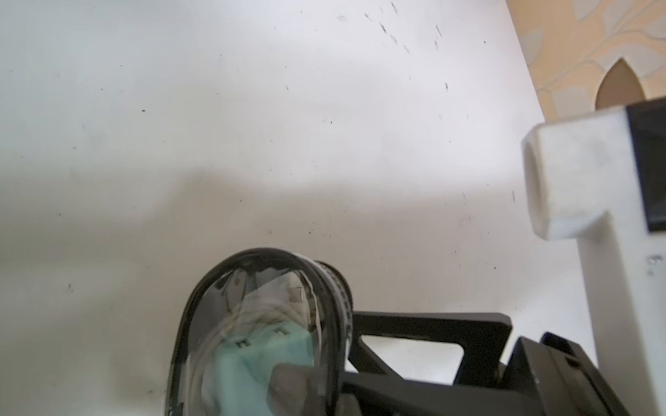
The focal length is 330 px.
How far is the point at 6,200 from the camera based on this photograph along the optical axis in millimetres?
130

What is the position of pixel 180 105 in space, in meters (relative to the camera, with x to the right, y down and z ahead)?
(-0.082, -0.051, 0.182)

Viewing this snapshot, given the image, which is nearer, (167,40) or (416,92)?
(167,40)

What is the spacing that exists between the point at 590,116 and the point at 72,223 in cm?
18.7

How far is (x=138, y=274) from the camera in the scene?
0.489ft

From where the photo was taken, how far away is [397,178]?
0.27 m

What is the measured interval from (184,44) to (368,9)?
0.606 ft

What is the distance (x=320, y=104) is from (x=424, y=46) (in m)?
0.17

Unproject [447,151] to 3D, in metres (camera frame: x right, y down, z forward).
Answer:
(0.112, -0.051, 0.328)

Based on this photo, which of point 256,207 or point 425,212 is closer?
point 256,207

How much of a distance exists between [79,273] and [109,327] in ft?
0.08

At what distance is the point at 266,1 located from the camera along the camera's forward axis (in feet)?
0.79

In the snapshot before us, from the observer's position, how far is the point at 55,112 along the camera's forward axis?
14.8 centimetres

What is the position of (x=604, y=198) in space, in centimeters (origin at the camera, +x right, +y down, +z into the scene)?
(7.0, -0.2, 8.6)

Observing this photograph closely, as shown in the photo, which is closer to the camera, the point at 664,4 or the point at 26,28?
the point at 26,28

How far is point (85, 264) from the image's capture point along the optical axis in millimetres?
139

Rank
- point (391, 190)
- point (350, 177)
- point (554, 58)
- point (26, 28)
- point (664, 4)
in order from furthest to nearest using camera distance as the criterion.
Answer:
point (554, 58)
point (664, 4)
point (391, 190)
point (350, 177)
point (26, 28)

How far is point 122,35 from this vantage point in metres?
0.17

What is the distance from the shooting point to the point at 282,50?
0.778 ft

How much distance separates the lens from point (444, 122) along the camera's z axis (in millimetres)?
337

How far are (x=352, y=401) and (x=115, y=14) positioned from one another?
0.20m

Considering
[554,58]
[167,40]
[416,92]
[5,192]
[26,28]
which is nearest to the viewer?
[5,192]

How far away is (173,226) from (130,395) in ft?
0.23
